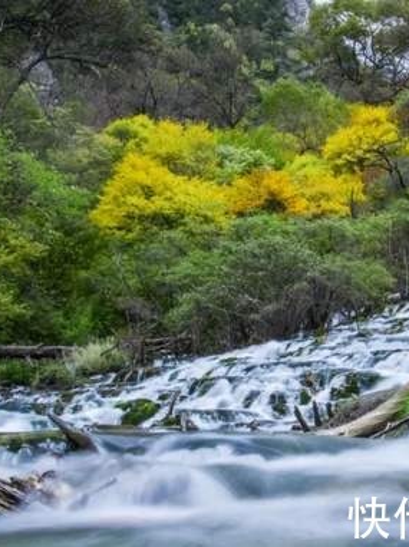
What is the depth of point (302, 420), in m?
9.08
